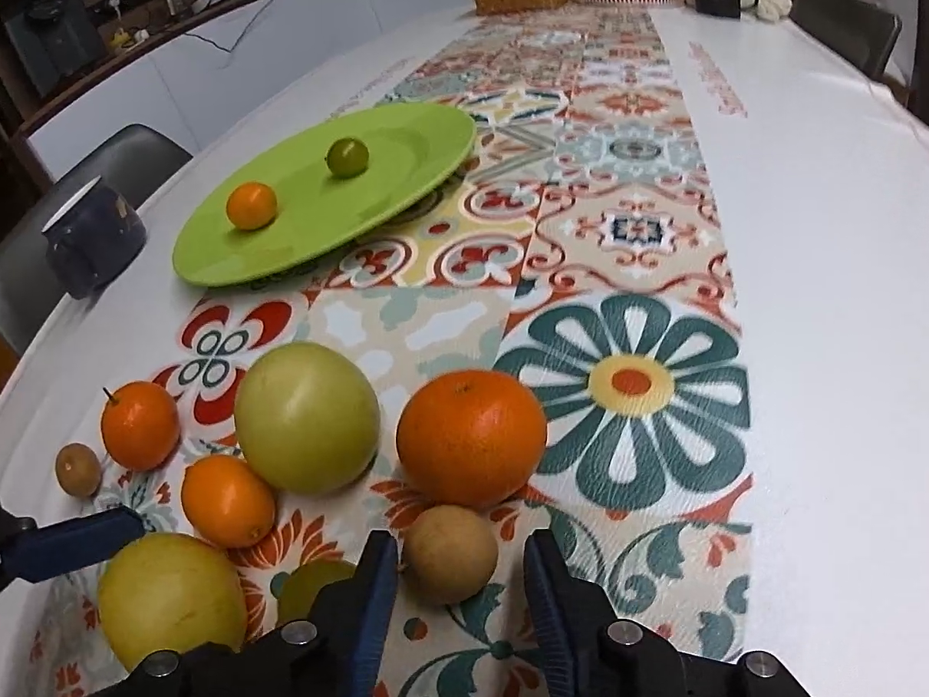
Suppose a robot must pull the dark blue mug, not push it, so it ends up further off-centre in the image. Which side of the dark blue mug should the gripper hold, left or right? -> Left
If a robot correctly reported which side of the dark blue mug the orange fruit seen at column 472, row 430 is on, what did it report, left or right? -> Right
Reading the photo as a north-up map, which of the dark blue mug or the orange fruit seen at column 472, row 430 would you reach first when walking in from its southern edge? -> The orange fruit
